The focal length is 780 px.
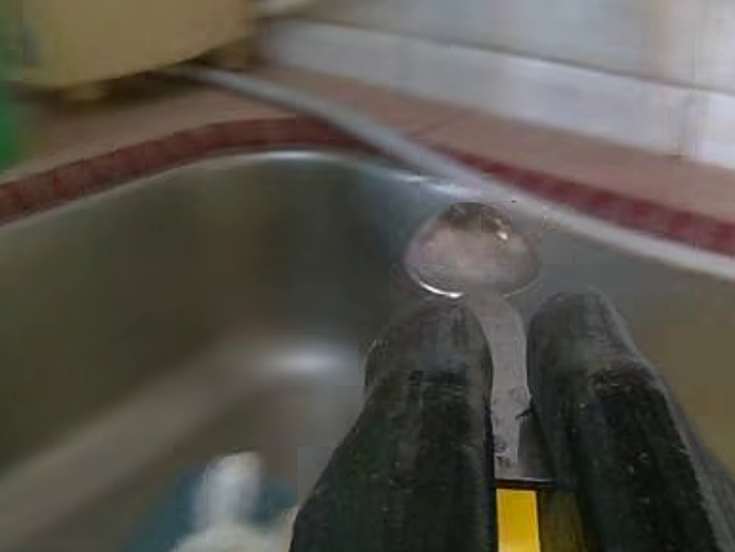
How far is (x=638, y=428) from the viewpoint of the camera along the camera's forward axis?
0.210 ft

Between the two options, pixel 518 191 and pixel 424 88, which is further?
pixel 424 88

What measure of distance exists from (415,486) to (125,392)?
0.41 m

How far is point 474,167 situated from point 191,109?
189 millimetres

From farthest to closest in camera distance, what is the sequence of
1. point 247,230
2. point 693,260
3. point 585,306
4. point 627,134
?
point 247,230 → point 627,134 → point 693,260 → point 585,306

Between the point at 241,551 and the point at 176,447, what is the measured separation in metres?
0.16

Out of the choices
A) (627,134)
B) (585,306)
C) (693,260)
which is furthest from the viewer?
(627,134)

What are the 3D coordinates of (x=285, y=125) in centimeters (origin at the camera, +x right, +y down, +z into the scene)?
(-4.7, -8.8, 45.8)

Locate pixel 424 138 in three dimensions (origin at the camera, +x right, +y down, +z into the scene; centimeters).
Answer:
(3.3, -7.7, 43.1)

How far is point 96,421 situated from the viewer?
432mm

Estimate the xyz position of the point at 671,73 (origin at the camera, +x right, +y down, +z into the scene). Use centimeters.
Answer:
(15.6, -10.4, 38.0)

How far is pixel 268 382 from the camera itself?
0.48m

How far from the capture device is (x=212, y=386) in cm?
47.1

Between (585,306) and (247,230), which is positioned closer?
(585,306)

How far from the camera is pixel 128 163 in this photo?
0.42 meters

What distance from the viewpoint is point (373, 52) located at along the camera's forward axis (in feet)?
1.67

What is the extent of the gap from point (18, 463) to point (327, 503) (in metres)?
0.39

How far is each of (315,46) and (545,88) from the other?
18.1cm

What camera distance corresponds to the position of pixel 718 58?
1.183ft

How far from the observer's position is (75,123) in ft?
1.50

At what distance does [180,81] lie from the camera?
1.733 ft

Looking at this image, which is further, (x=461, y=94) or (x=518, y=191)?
(x=461, y=94)

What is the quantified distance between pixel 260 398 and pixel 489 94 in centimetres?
23.0
